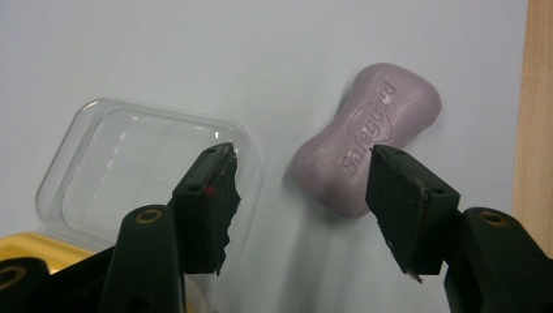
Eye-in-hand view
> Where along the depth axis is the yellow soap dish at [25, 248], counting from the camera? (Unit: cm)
It's roughly 15.5 centimeters from the lens.
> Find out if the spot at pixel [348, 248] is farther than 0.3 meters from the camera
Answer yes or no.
no
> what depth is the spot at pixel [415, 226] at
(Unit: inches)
It's roughly 2.9 inches from the lens.
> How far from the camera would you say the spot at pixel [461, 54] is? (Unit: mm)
Estimated at 184 millimeters.
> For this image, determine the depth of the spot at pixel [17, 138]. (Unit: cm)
Estimated at 22.4 centimeters.
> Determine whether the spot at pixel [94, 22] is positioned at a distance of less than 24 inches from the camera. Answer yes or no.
yes
